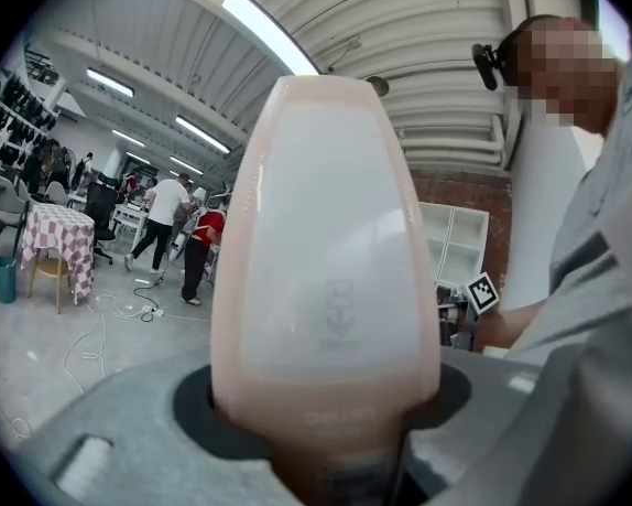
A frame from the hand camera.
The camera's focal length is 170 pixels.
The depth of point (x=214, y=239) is 6.3 ft.
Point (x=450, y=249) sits 3.9 ft from the camera.
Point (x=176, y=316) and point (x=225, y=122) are 10.4 ft apart.
